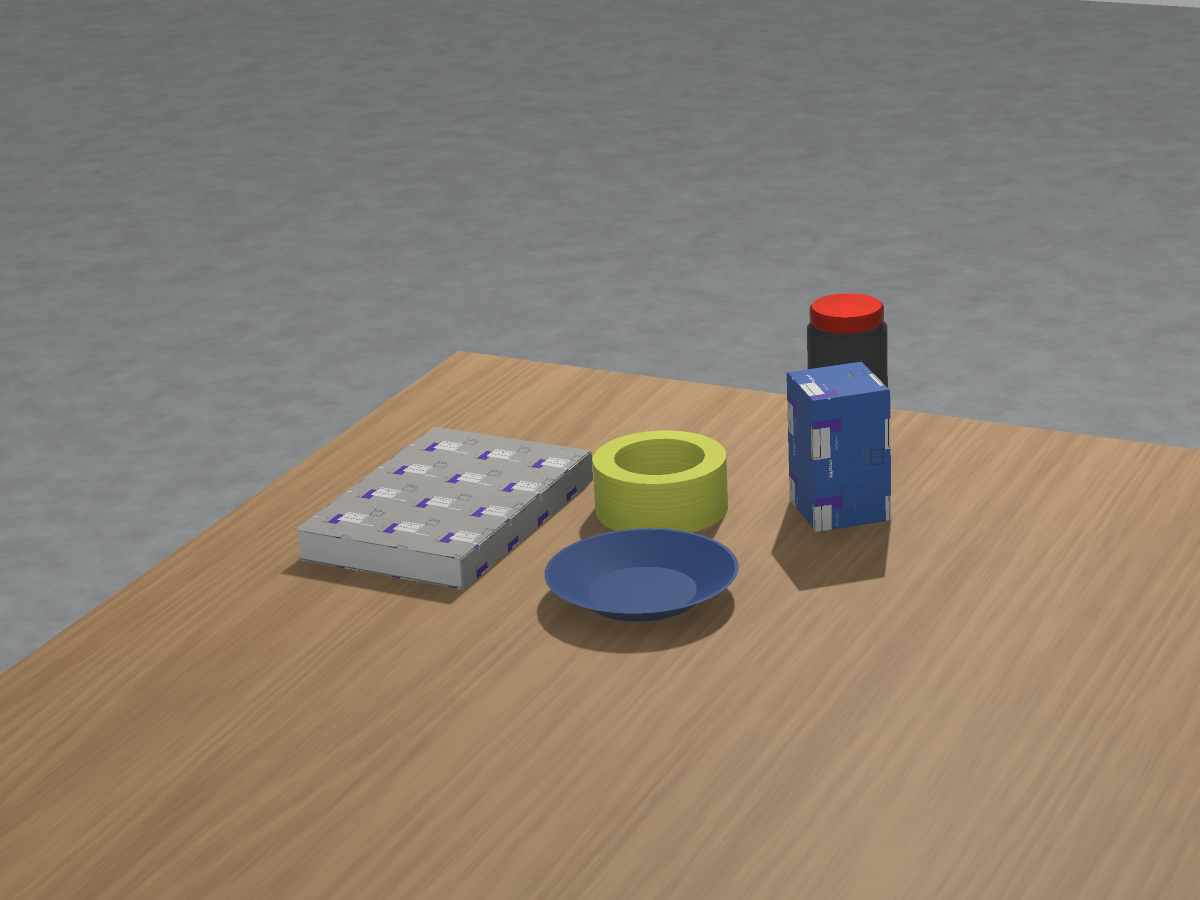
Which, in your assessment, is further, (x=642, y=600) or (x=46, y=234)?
(x=46, y=234)

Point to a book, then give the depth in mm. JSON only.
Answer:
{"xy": [445, 507], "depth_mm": 2184}

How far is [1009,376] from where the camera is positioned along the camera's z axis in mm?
4379

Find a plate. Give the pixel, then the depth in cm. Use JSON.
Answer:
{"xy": [641, 573], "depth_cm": 210.5}

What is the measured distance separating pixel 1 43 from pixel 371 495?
4929mm

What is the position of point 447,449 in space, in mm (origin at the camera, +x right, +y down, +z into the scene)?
(-132, 0, 2296)

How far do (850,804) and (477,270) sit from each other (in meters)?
3.31

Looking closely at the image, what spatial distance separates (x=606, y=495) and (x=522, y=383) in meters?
0.34

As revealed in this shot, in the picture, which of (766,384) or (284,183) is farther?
(284,183)

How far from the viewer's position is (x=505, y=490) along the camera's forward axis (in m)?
2.21

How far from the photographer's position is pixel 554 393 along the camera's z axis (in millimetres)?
2477

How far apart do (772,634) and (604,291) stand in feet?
9.48

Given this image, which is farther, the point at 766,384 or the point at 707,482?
the point at 766,384

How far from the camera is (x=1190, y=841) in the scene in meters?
1.71

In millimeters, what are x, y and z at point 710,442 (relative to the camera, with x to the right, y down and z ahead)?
(93, -6, 2229)

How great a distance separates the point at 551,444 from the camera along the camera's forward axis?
90.33 inches

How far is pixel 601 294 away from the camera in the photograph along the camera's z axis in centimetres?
484.6

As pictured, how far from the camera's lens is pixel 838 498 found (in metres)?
2.16

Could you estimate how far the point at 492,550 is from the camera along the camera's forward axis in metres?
2.14
